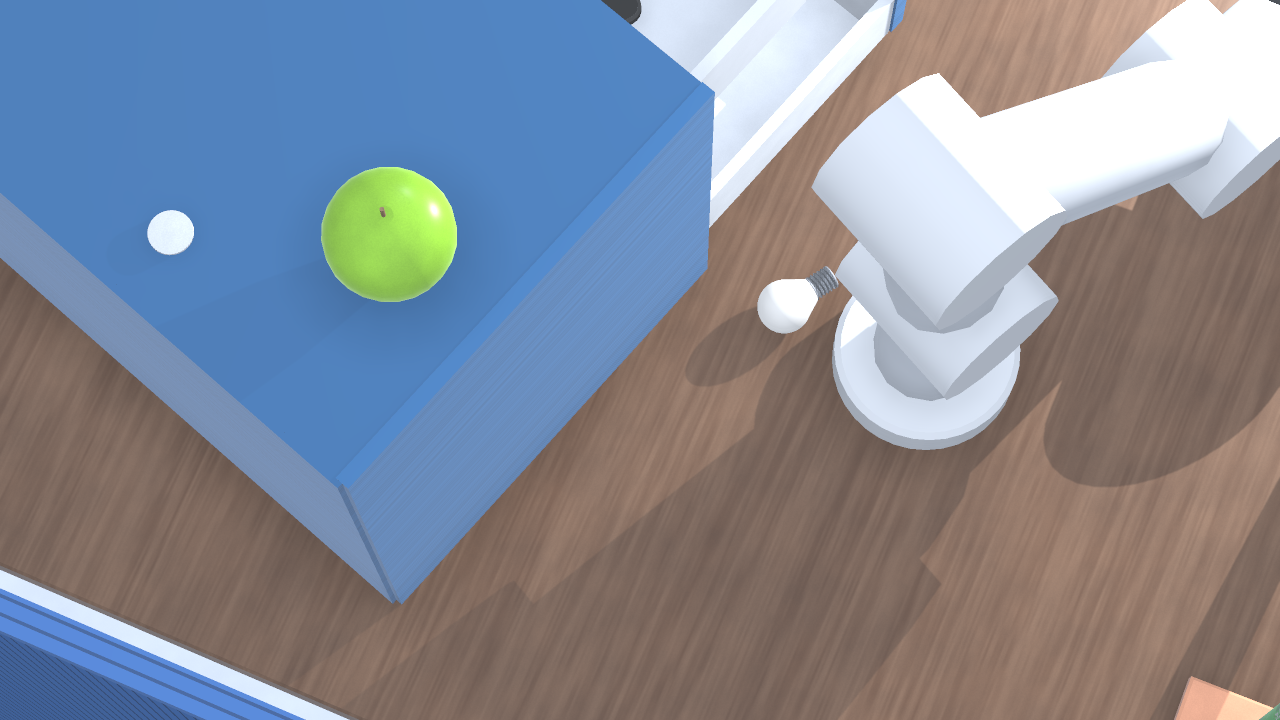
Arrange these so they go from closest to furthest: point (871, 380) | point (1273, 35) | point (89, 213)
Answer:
point (89, 213)
point (1273, 35)
point (871, 380)

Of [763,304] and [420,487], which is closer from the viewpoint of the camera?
[420,487]

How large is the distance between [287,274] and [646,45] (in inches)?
9.41

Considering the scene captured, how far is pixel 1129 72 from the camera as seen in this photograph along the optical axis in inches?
68.45

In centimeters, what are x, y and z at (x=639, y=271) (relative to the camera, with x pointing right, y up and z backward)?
(0.0, 5.4, -182.2)

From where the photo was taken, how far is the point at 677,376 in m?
1.966

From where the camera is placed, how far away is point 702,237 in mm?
1904

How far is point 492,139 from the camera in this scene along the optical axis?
165.7cm

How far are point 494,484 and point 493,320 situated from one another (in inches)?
11.60

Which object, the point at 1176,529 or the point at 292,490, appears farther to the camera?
the point at 1176,529

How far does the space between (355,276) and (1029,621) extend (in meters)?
0.566

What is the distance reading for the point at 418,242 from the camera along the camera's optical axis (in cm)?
157.7

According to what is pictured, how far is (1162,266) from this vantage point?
198.3cm

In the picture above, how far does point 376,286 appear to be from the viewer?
1585 mm

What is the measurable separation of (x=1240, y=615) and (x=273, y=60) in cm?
72.5

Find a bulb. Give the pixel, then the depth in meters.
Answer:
[793,300], 1.943 meters

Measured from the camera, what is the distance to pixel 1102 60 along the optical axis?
2.022 metres

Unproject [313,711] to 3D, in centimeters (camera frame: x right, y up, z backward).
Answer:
(-30.8, -33.1, -280.1)
